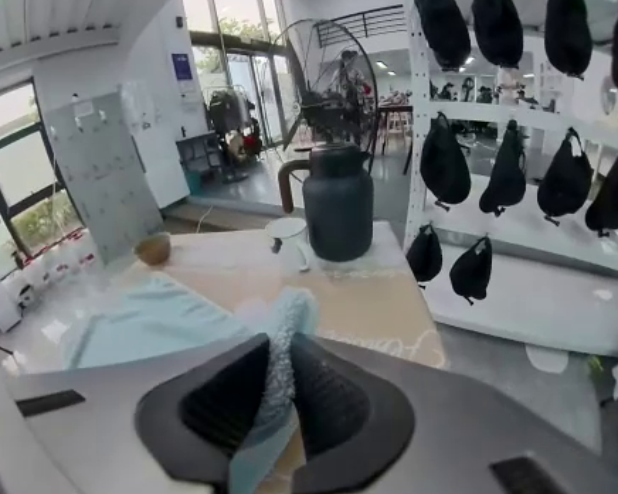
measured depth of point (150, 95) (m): 2.02
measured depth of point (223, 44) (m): 2.89
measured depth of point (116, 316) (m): 0.34
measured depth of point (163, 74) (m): 2.09
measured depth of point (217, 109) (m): 2.92
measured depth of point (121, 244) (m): 2.03
